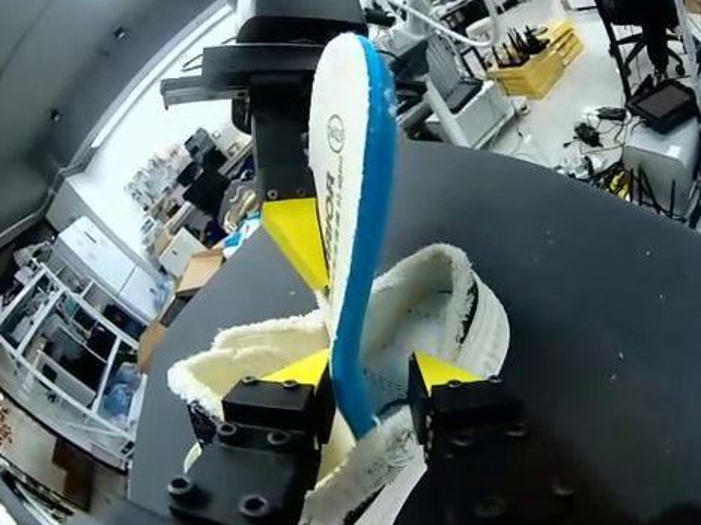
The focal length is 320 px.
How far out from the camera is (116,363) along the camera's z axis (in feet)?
8.454

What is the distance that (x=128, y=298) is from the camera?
324.9 centimetres

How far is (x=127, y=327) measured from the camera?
306.5 cm

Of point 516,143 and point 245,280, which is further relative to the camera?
point 516,143

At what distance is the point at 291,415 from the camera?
84mm

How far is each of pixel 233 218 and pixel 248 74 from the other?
141.6 centimetres

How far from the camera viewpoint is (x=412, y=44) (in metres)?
1.111

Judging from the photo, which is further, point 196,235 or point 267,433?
point 196,235

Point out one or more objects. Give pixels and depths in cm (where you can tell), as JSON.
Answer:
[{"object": "insole", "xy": [343, 157], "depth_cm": 8.1}, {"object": "shoe", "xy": [455, 300]}]

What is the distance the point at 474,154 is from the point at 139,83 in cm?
482.5

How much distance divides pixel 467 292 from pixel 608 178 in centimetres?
123.8

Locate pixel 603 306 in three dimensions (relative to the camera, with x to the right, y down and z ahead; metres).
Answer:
(0.129, 0.026, 0.125)

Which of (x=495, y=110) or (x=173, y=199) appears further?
(x=173, y=199)

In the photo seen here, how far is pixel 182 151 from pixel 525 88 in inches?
174.15

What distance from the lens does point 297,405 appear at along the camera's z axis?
0.085 m

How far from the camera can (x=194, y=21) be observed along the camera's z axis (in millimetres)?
3013

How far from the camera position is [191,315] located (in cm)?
57.8

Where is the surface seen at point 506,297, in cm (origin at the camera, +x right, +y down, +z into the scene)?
(9.3, 2.2, 17.4)
